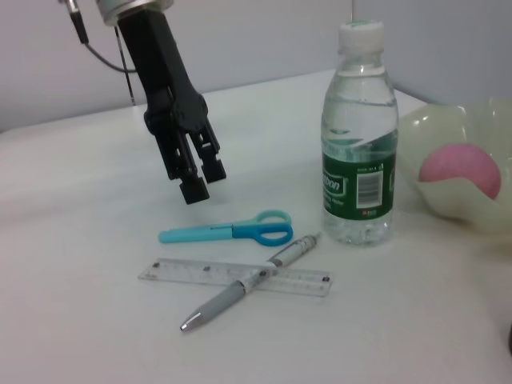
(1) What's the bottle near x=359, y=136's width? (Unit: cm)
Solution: To fit around the bottle near x=359, y=136, the fingers should spread 5.9 cm.
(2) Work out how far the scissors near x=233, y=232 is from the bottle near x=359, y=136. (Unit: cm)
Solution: distance from the scissors near x=233, y=232 to the bottle near x=359, y=136 is roughly 15.0 cm
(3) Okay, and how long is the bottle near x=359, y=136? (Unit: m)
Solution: The longest measurement of the bottle near x=359, y=136 is around 0.180 m.
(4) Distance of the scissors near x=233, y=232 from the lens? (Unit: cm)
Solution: The scissors near x=233, y=232 lies at roughly 44.5 cm from the camera.
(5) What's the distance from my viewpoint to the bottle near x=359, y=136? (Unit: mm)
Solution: In camera coordinates, the bottle near x=359, y=136 has a depth of 367 mm.
